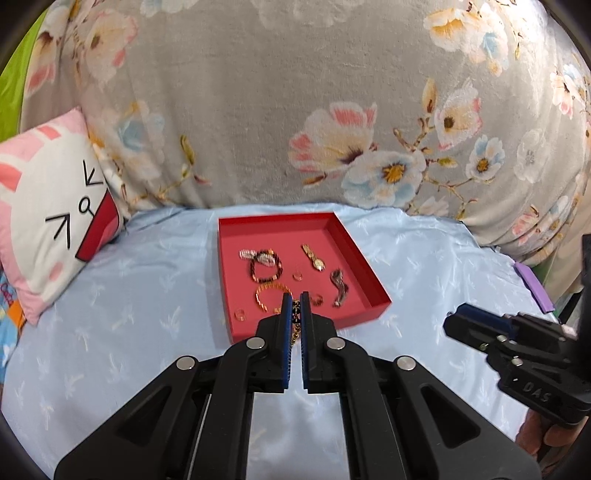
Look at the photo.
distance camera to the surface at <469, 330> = 4.4 inches.
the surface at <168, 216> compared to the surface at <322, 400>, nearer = The surface at <322, 400>.
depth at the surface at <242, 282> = 14.6 inches.
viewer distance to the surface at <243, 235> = 17.9 inches.
